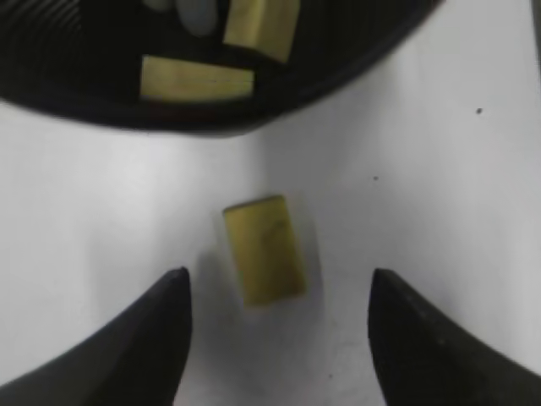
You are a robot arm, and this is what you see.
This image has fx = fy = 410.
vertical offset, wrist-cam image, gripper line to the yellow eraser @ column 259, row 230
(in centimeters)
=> 0.9 centimeters up
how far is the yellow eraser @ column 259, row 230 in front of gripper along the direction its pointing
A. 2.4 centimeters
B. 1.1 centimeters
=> A.
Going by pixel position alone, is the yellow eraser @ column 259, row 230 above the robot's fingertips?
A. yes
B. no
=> A.
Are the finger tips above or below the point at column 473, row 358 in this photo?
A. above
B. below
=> A.
